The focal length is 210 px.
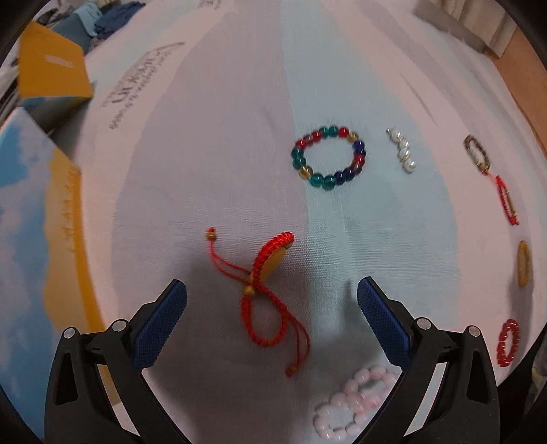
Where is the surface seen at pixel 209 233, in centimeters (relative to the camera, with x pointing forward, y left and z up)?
(13.5, 4.1, -0.6)

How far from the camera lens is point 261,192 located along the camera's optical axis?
14.6cm

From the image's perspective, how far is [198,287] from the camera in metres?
0.125

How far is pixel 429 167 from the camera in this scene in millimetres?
160

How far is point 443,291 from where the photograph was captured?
124 millimetres

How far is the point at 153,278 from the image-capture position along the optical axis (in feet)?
0.411

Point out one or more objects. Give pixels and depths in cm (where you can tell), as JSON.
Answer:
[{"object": "multicolour bead bracelet", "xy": [328, 157]}, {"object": "red cord bracelet", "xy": [258, 265]}, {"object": "pink bead bracelet", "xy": [352, 400]}, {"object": "pale striped cloth", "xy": [239, 153], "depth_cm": 15.7}, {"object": "yellow box", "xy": [51, 71]}]

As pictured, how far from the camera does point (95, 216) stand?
138mm

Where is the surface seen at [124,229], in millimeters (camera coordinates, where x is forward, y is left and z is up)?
(135, 115, -3)

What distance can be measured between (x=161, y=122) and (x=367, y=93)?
23.0 cm

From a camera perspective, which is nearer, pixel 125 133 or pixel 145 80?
pixel 125 133

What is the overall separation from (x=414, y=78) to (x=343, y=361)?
0.413m

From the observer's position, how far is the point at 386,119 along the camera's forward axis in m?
0.179

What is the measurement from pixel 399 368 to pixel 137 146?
0.959 ft

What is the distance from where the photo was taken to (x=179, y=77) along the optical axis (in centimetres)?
20.2

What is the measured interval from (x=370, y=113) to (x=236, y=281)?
0.203 metres

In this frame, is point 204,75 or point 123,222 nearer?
point 123,222

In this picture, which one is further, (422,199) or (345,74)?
(345,74)
